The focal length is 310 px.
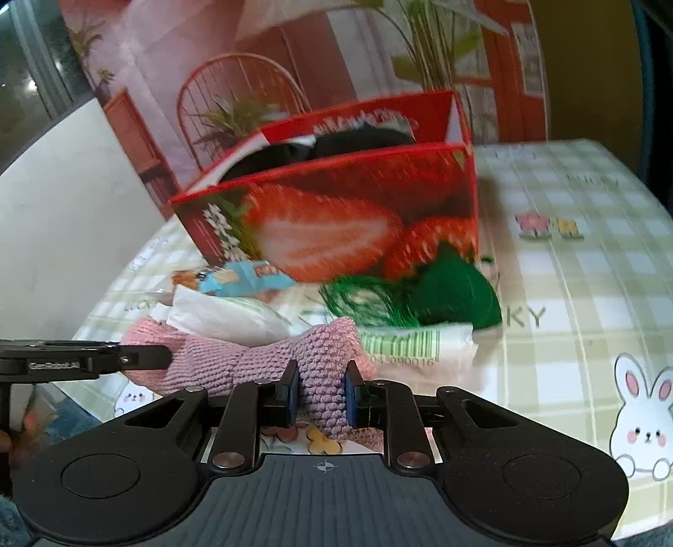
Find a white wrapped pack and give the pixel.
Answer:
[404, 343]

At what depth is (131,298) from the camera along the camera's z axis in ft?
1.580

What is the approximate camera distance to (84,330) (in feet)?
1.546

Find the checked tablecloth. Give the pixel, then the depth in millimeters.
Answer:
(589, 295), 202 millimeters

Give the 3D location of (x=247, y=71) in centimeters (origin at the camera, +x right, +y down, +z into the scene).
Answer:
(-17.4, -52.6, 59.5)

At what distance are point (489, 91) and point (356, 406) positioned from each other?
2.097 ft

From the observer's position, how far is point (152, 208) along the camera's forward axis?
1.148 metres

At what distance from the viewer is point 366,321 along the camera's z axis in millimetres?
279

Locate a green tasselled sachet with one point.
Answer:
(454, 290)

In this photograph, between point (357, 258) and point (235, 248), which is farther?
point (235, 248)

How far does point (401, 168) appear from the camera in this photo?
0.210m

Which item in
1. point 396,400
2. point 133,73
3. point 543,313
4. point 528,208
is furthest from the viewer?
point 133,73

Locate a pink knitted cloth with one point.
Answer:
(236, 358)

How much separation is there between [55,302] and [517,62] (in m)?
1.606

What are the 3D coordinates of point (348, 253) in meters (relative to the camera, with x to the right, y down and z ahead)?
(0.026, -0.037, 0.292)

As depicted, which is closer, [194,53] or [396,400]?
[396,400]

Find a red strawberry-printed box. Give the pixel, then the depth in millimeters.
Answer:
[337,219], 267 millimeters

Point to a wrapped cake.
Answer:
(240, 278)

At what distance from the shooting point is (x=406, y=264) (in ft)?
0.902

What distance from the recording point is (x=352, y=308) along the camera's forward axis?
296 mm

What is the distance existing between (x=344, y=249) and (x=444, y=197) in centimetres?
10.8

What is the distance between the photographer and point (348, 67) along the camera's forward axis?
0.527 m

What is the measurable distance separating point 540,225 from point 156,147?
1066 mm
